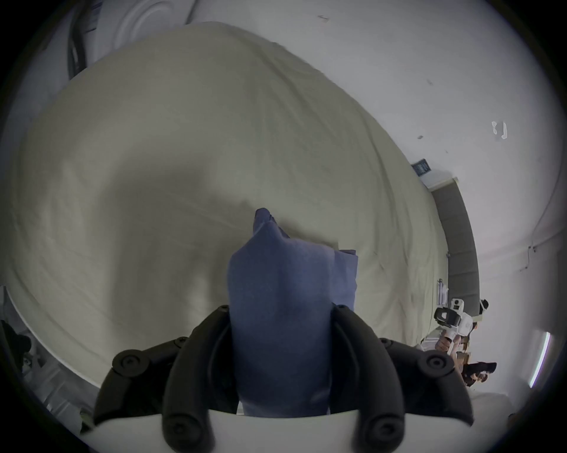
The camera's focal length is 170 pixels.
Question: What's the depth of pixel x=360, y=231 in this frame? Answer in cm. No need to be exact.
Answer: Maybe 29 cm.

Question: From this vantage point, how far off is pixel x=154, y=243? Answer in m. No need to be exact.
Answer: Depth: 0.12 m.

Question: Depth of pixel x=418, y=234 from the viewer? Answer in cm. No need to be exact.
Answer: It's 53 cm away.

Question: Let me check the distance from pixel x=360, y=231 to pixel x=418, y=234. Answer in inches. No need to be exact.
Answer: Around 18 in, point to point.

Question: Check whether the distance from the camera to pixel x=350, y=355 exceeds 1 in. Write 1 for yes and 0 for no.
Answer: 1

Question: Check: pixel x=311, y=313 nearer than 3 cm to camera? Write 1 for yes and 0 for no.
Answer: 0

